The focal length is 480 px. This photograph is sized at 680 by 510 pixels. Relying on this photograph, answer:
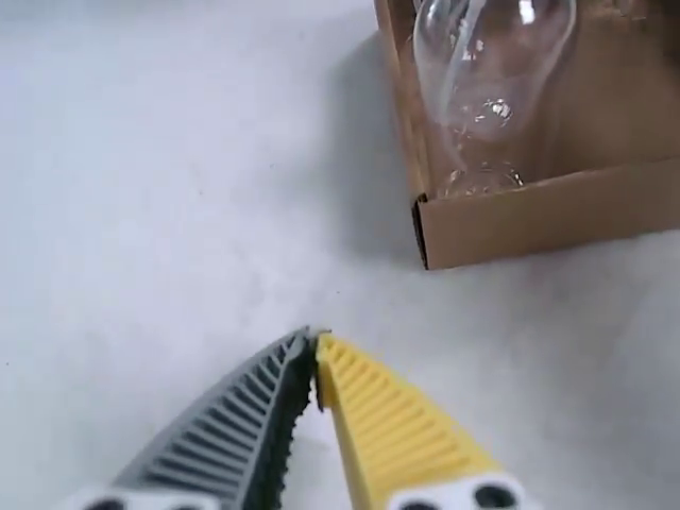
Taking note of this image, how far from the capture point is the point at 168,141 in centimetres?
25.9

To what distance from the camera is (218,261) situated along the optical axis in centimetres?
21.6

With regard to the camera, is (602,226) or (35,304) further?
(35,304)

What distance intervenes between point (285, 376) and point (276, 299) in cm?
8.9

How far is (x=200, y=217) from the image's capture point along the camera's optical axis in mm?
230

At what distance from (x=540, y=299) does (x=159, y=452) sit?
0.448ft

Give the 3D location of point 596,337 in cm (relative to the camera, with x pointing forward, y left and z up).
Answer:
(16.3, -8.6, -2.6)

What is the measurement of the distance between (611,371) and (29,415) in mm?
229

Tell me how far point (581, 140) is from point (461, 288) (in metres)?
0.08

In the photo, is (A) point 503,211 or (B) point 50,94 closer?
(A) point 503,211

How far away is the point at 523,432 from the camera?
0.15 metres

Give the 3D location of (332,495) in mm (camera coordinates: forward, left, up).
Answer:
(161, 3, -79)

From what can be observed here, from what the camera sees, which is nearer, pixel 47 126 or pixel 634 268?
pixel 634 268

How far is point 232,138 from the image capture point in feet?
0.81

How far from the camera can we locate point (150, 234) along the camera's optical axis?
23.3 cm

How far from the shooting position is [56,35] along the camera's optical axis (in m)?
0.34

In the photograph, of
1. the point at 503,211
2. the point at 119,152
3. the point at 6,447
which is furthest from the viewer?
the point at 119,152

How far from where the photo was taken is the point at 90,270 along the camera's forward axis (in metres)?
0.23

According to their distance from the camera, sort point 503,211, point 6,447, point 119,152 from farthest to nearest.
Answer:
point 119,152 → point 6,447 → point 503,211

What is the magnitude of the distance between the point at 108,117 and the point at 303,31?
12.3 cm

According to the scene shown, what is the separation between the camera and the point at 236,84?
26.6 centimetres

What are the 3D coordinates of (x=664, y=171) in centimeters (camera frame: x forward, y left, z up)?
(14.4, -9.7, 2.6)

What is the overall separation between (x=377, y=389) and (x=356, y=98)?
6.70 inches
